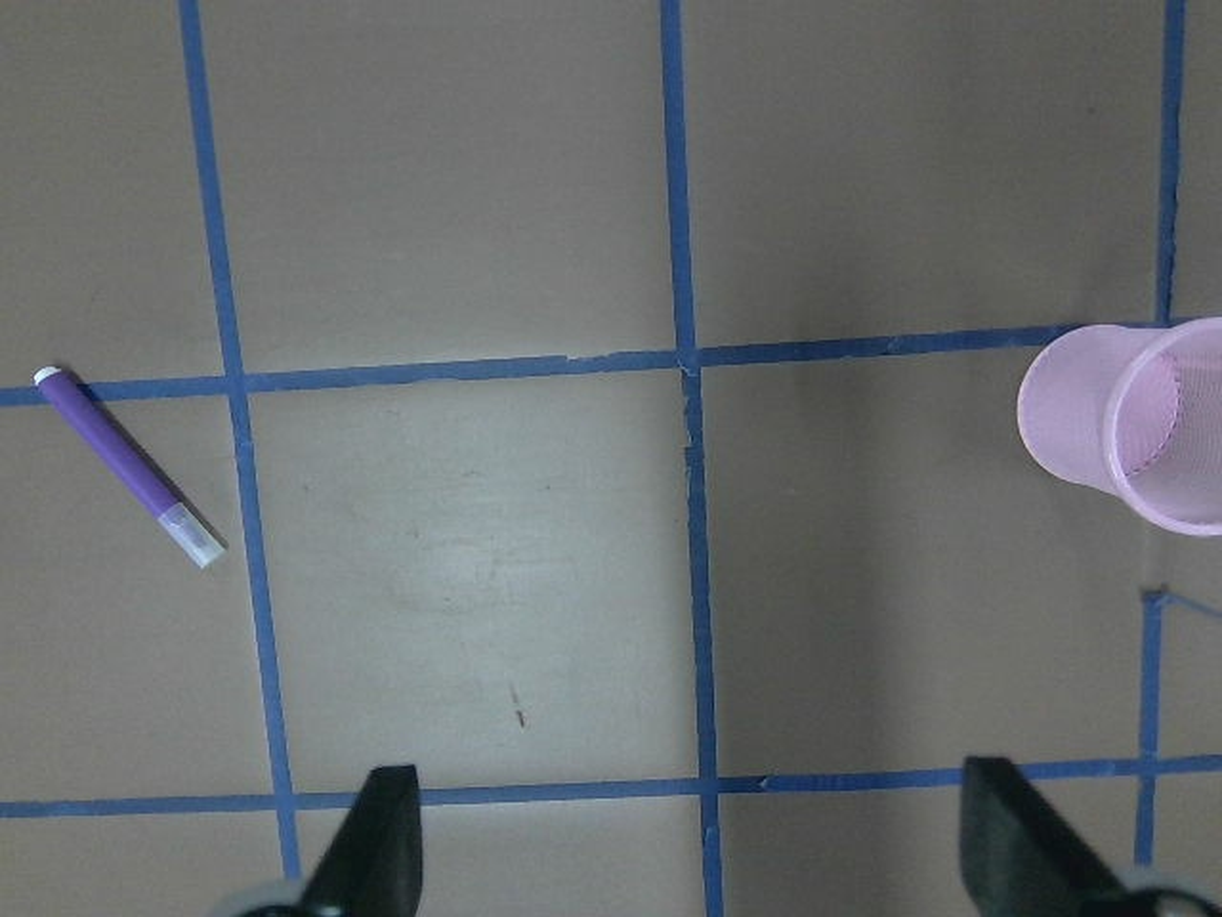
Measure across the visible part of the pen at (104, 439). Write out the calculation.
Physical size ≈ 13.4 cm
Edge pixels: (41, 368), (212, 559)
Size in pixels = √((212 − 41)² + (559 − 368)²) = 256 px
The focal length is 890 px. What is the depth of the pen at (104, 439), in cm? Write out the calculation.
Depth = focal length × physical size ÷ size in pixels = 890 × 13.4 ÷ 256 = 46.6 cm
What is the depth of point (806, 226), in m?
0.450
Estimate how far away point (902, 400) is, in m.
0.461
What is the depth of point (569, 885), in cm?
51.1
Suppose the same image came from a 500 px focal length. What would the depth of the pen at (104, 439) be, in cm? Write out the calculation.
Depth = focal length × physical size ÷ size in pixels = 500 × 13.4 ÷ 256 = 26.2 cm
